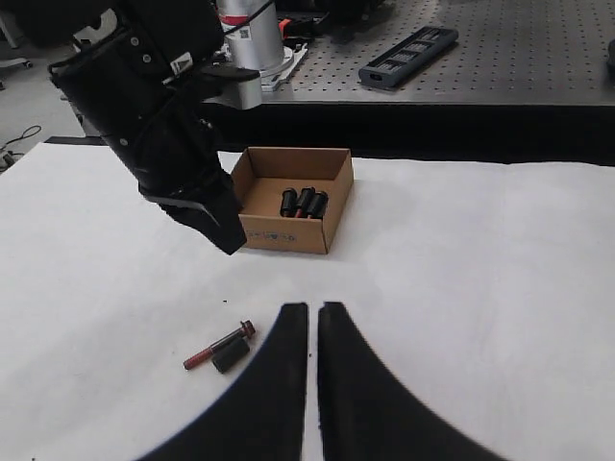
- distance between point x=387, y=271 and point x=519, y=177 (cm): 21.9
- depth at point x=519, y=177 (cm): 57.9
- farther from lens, point x=153, y=36 or point x=351, y=269: point x=351, y=269
